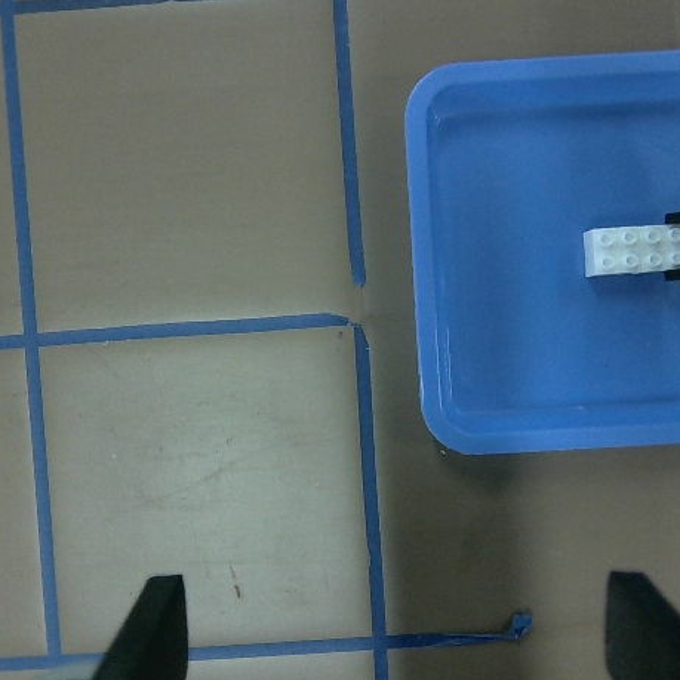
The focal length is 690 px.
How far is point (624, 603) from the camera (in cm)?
13.5
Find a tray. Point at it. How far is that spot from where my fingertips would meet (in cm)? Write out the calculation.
Where the fingertips would meet: pixel (399, 580), depth ≈ 16.0 cm
Tray: pixel (580, 428), depth ≈ 47.0 cm
Ahead = object depth - fingertip depth = 47.0 - 16.0 = 31.0 cm
Right of the fingertips ≈ 14.7 cm
Down from the fingertips ≈ 0.9 cm
Straight-line distance = sqrt(ahead^2 + right^2 + down^2) = sqrt(31.0^2 + 14.7^2 + 0.9^2) = 34.3 cm
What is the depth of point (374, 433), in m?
0.504
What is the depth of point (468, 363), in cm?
49.7
